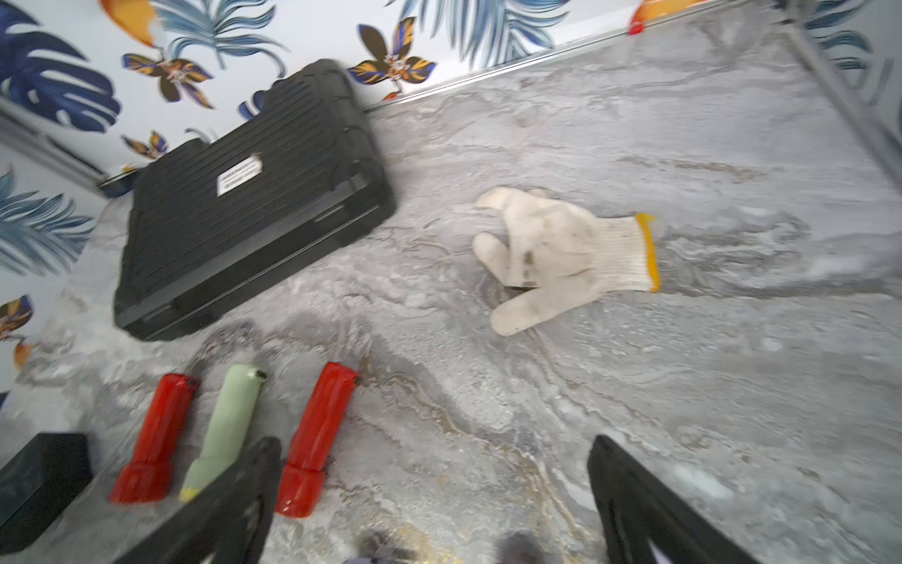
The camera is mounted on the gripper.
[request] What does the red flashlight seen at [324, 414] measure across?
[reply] 3.5 centimeters wide.
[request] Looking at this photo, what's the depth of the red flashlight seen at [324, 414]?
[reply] Approximately 30.0 centimeters.
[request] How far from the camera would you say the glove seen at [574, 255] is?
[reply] The glove seen at [574, 255] sits about 30.2 centimeters away.
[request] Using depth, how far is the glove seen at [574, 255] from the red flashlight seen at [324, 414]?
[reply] That's roughly 27.8 centimeters.
